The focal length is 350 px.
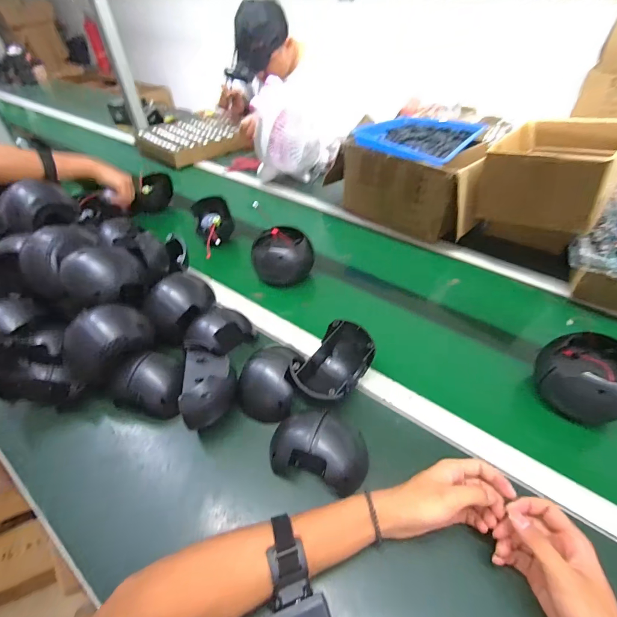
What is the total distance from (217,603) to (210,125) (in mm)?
1539

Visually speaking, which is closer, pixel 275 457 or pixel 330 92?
pixel 275 457

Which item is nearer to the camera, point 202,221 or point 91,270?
point 91,270

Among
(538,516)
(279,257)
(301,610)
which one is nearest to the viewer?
(301,610)

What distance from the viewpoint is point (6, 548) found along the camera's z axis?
0.970 m

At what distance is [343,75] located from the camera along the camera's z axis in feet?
7.110

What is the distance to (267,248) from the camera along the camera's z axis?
70.2 centimetres

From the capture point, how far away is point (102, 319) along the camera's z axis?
0.538 m

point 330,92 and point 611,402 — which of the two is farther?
point 330,92

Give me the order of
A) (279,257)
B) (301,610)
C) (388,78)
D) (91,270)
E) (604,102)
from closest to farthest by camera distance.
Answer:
1. (301,610)
2. (91,270)
3. (279,257)
4. (604,102)
5. (388,78)

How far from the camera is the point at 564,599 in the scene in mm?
280

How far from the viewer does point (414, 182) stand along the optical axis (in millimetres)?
803

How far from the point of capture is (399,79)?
2.136 meters

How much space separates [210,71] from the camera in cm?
232.2

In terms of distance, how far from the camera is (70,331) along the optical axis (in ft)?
1.678

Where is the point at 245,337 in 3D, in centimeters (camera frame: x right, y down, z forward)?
(-11.0, 5.4, 60.8)

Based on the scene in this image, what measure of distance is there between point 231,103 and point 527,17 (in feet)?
4.803

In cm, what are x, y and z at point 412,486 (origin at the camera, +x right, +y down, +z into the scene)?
(11.4, 19.4, 35.7)

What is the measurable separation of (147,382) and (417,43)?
7.522 ft

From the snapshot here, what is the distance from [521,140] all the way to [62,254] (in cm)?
104.1

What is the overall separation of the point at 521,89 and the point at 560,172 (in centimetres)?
163.1

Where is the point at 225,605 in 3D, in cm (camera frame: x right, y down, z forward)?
(-7.9, 28.5, 31.1)

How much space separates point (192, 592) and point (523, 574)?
1.123ft
